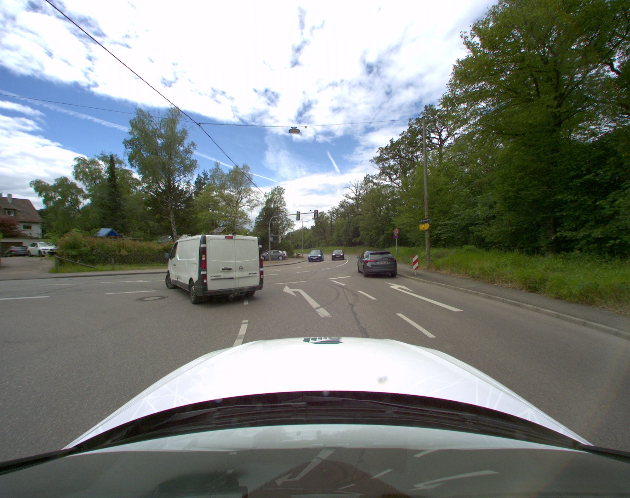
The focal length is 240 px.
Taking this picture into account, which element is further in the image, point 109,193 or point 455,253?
point 109,193

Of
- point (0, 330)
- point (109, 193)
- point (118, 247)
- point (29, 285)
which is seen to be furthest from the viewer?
point (109, 193)

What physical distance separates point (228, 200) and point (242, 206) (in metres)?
4.15

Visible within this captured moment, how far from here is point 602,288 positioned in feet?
17.9

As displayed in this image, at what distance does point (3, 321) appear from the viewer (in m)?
5.30

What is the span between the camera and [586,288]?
5.75m

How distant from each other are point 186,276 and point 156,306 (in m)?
1.15

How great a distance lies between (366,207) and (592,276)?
140ft

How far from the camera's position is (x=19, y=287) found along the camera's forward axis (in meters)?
9.69

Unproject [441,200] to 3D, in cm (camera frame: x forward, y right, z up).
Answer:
(1984, 1026, 391)

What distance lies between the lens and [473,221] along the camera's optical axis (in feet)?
56.6

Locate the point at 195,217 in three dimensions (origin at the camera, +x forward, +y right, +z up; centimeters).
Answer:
(3044, -1595, 390)

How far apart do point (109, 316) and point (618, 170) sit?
16.6 meters

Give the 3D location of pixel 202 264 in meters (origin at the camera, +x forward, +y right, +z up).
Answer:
(6.04, -3.00, -0.44)

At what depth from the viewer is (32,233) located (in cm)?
4510

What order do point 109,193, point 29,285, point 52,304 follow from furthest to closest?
point 109,193 > point 29,285 > point 52,304

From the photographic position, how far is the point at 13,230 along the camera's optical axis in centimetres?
4009

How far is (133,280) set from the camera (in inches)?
483

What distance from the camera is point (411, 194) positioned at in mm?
22323

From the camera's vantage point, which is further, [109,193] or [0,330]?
[109,193]

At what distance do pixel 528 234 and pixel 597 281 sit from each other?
9479 millimetres

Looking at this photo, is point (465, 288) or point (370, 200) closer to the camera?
point (465, 288)

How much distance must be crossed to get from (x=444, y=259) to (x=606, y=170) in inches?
265
